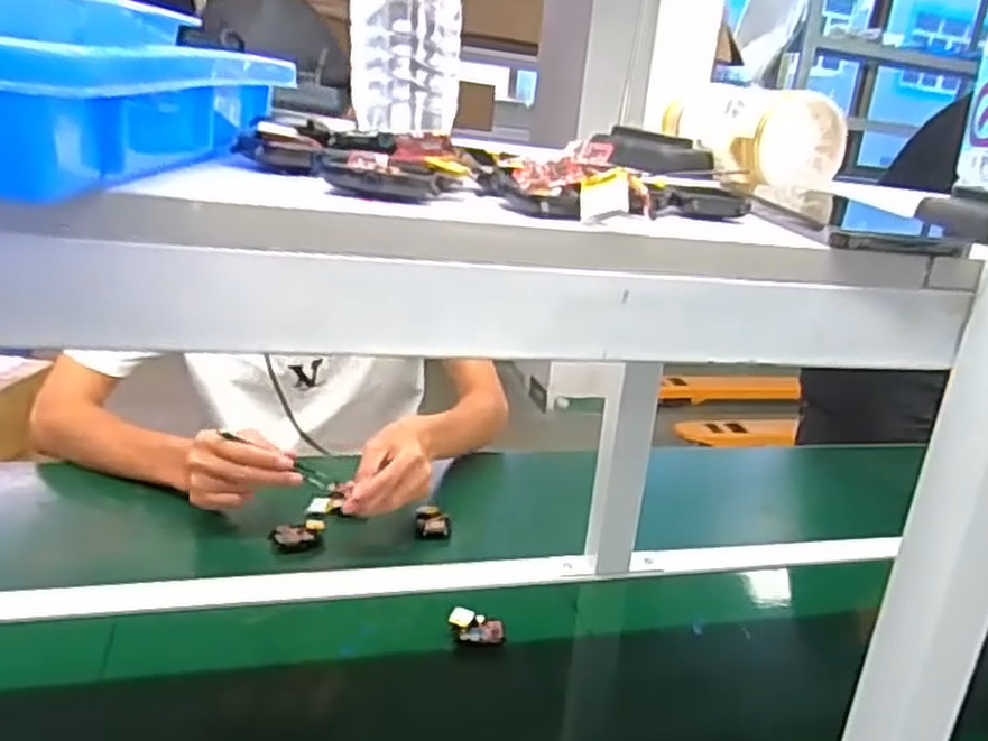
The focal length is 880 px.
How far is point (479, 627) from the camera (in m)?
0.796
